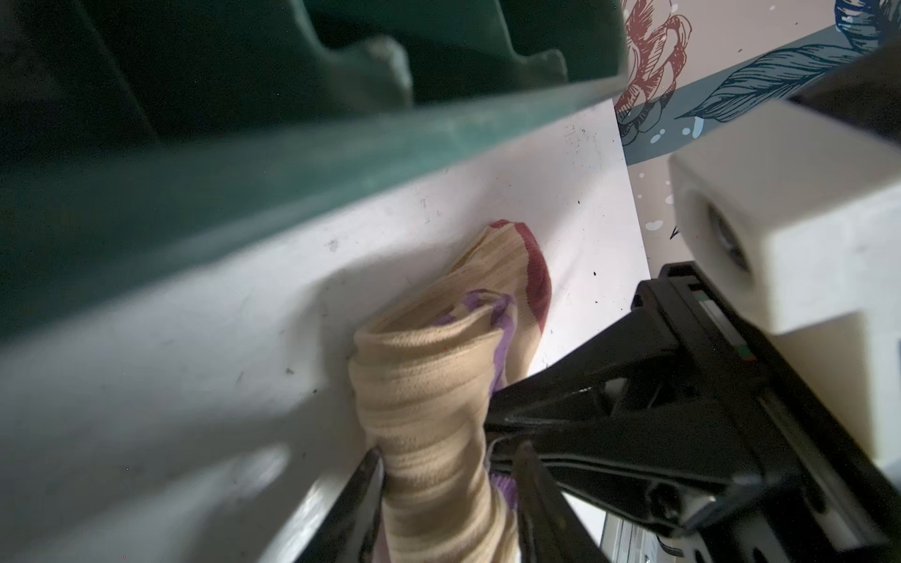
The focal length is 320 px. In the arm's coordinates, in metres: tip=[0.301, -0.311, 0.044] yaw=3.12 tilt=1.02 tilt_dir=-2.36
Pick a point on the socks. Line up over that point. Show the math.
Socks: pixel (428, 390)
Spot straight below the gripper: (446, 459)
Error right in the picture ≈ -0.005 m
Error up in the picture ≈ 0.019 m
Picture right, in the arm's axes = (cos(yaw), sin(yaw)) = (cos(3.12), sin(3.12)) = (-1.000, 0.022)
Picture up, in the arm's axes = (-sin(yaw), cos(yaw)) = (-0.022, -1.000)
Move = error right · picture right + error up · picture up = -0.005 · (-1.000, 0.022) + 0.019 · (-0.022, -1.000) = (0.005, -0.019) m
New position = tip + move = (0.301, -0.311) + (0.005, -0.019) = (0.306, -0.330) m
Length of the move = √(0.005² + (-0.019)²) = 0.01965 m
Lined up before moving (within 0.02 m)? 0.01965 < 0.02, so yes
